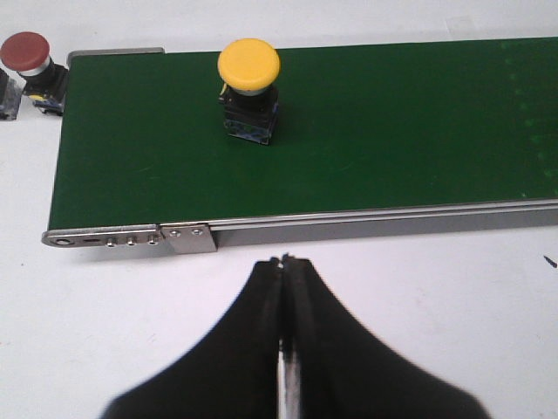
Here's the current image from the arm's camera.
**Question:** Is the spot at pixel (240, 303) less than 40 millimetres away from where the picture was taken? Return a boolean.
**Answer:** False

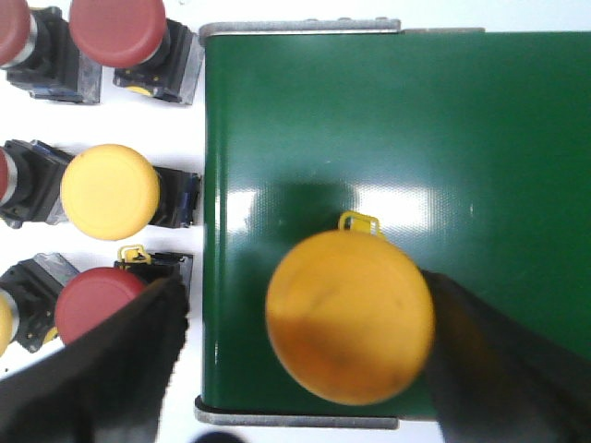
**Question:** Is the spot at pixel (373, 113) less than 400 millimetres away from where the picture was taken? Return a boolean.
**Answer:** True

